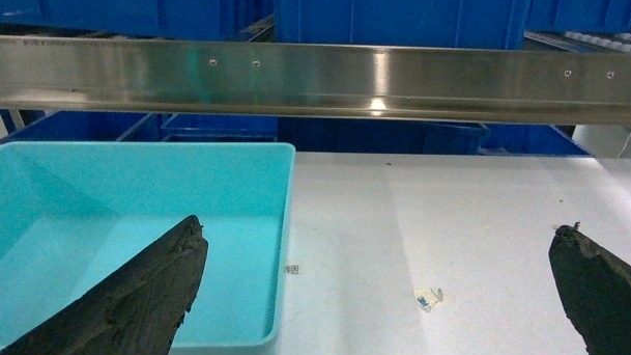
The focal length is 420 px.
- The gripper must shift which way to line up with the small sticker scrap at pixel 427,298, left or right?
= right
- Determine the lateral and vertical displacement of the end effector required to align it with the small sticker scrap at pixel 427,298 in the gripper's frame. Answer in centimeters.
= right 7.4; down 27.3
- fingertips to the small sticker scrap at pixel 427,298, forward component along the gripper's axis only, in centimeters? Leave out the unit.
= 19.8
